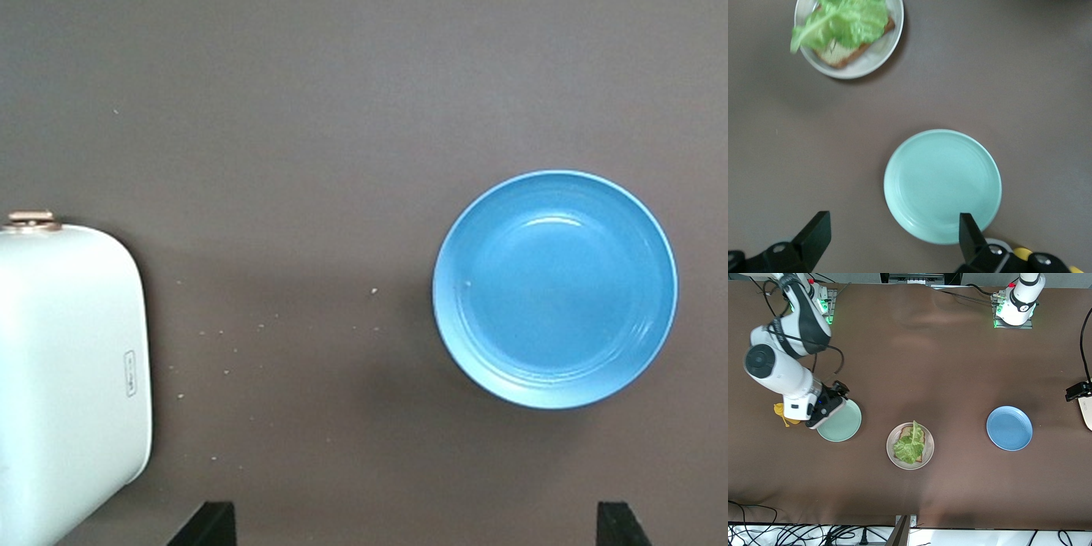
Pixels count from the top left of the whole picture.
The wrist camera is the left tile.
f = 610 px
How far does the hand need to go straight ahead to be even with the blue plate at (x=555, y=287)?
approx. 35.5 cm
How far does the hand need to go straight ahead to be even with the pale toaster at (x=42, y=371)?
approx. 22.5 cm
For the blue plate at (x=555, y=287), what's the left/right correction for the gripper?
9.2 cm to the right
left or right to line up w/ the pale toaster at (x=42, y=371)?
left
